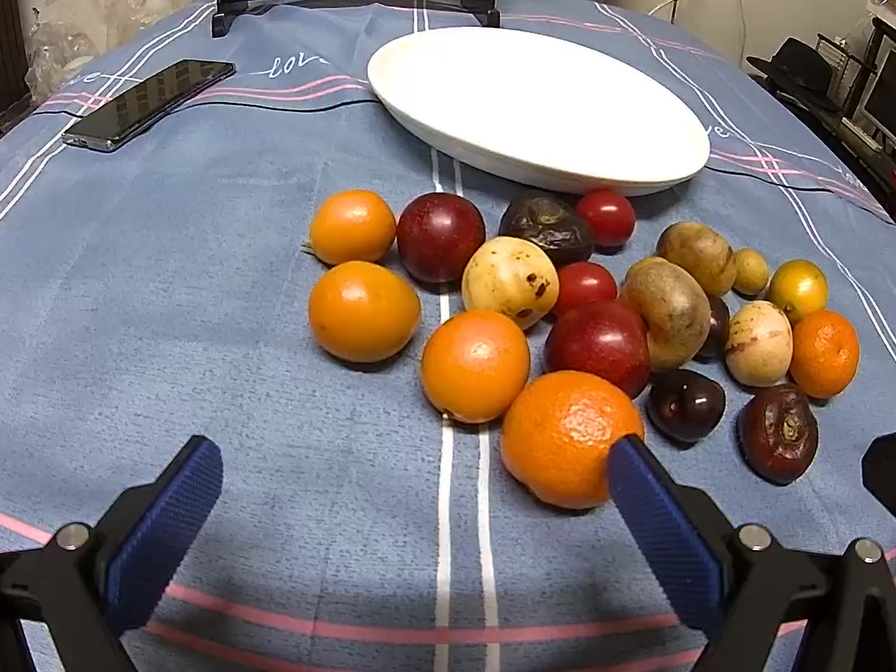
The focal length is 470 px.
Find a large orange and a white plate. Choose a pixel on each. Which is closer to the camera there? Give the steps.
Large orange: at (364, 313), depth: about 16.0 cm
White plate: at (547, 112), depth: about 33.1 cm
Depths: 16.0 < 33.1
Closer: large orange
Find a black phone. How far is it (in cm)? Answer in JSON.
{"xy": [129, 112], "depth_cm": 30.5}
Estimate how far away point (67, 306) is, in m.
0.186
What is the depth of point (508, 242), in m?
0.182
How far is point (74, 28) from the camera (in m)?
1.000
